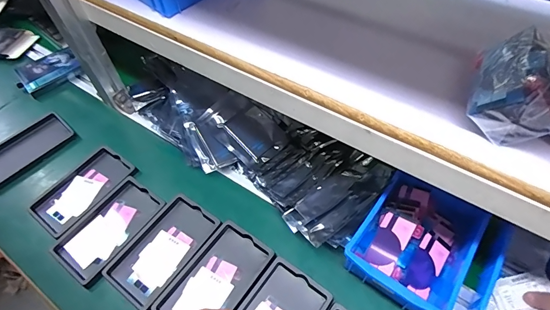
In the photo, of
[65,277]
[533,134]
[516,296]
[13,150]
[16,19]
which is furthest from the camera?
[16,19]

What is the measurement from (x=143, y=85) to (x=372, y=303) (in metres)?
0.584

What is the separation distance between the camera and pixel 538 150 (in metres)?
0.316

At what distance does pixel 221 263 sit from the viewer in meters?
0.492

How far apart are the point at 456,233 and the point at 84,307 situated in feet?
1.755

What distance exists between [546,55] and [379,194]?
0.807 ft

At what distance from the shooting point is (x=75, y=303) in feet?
1.570

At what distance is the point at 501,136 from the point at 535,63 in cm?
6.6

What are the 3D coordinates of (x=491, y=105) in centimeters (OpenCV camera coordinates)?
(18.5, -4.2, 29.8)

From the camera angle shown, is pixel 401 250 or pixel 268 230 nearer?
pixel 401 250

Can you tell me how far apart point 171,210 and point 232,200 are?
0.315 feet

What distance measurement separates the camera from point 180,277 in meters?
0.481

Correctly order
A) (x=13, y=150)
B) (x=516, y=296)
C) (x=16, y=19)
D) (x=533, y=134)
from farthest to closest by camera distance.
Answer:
(x=16, y=19) > (x=13, y=150) > (x=516, y=296) > (x=533, y=134)

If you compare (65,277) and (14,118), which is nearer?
(65,277)

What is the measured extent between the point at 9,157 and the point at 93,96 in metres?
0.187

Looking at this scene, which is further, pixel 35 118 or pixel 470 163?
pixel 35 118

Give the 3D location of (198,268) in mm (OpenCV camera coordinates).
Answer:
(-109, 162, 489)

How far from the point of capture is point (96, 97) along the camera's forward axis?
71.2 centimetres

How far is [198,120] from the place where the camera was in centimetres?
60.1

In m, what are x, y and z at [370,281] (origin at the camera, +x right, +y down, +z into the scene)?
(0.127, 0.169, 0.460)

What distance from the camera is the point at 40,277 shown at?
487 millimetres

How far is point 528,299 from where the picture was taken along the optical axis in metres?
0.412

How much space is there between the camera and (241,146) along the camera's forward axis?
58.7 centimetres
